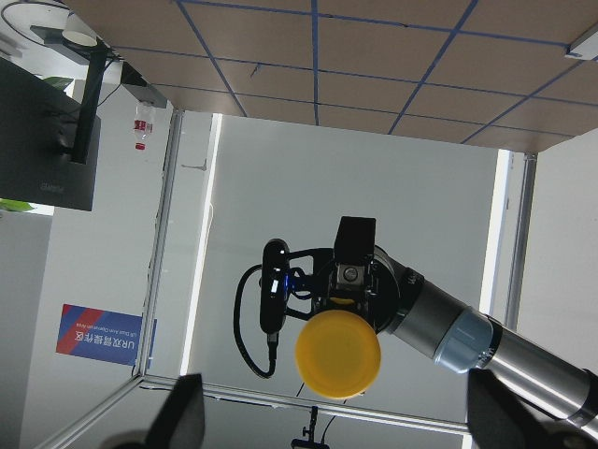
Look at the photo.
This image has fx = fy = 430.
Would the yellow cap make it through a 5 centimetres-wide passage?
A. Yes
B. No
A. Yes
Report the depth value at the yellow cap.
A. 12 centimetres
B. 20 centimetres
B. 20 centimetres
